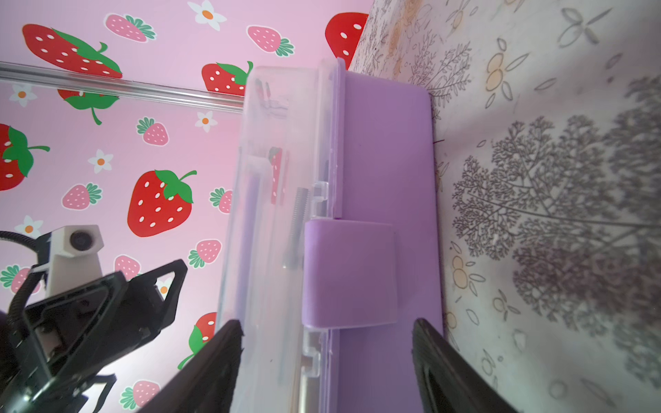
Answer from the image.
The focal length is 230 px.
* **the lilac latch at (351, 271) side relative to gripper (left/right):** Right.
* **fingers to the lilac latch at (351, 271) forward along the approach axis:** 27 millimeters.
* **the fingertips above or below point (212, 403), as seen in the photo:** Above.
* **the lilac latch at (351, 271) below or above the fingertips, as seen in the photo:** Above.
